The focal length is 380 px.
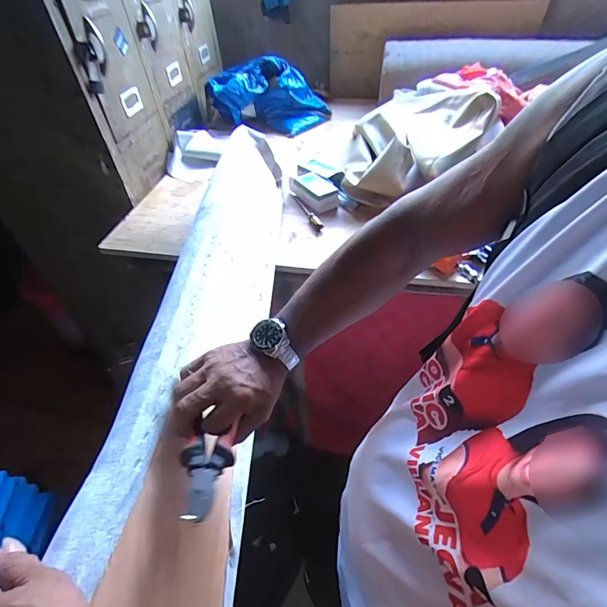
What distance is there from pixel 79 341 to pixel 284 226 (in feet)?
3.34

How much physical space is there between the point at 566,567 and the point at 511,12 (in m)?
1.74

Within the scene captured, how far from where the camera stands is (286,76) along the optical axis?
1.32 meters

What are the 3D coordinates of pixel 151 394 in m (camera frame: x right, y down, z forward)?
(-0.159, 0.096, 0.397)

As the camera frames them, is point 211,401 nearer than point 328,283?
Yes

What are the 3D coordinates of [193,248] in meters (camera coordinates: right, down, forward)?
(-0.166, -0.082, 0.569)

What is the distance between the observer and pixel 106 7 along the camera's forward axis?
98.2 centimetres

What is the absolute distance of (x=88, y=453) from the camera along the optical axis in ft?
4.83

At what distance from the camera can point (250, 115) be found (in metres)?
1.41

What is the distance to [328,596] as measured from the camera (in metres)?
1.02

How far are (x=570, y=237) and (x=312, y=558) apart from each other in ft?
3.92

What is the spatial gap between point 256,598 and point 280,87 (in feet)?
5.24

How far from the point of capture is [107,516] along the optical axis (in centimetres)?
31.7

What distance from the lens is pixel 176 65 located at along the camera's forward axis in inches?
48.51

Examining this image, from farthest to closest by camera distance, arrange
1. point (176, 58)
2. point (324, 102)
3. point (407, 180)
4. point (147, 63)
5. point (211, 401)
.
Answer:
point (324, 102) > point (176, 58) > point (147, 63) > point (407, 180) > point (211, 401)

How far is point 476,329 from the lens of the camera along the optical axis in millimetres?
277

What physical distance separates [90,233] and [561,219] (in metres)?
1.11

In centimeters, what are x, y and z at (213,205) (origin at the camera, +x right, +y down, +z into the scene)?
(-15.8, -17.2, 66.5)

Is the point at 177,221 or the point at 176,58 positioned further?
the point at 176,58

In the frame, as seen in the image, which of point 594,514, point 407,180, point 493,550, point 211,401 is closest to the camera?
point 594,514

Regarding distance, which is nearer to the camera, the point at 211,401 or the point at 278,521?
the point at 211,401

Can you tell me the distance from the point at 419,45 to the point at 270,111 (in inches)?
22.02

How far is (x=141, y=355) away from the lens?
445mm
